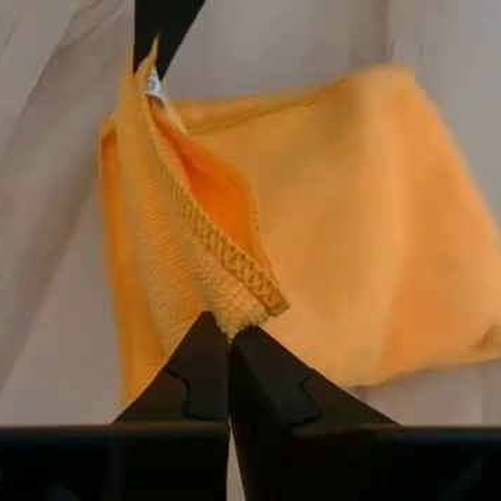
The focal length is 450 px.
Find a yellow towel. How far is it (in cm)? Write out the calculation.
Location: (295, 213)
Edge pixels: (105, 230), (485, 207)
Span in pixels = sqrt((485 - 105)^2 + (230 - 207)^2) = 381 px
Actual span ≈ 16.4 cm
Distance from the camera = focal length * actual span / span in pixels = 450 * 16.4 / 381 = 19.4 cm
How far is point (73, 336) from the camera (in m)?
0.180
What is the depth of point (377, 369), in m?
0.166
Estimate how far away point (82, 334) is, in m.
0.180
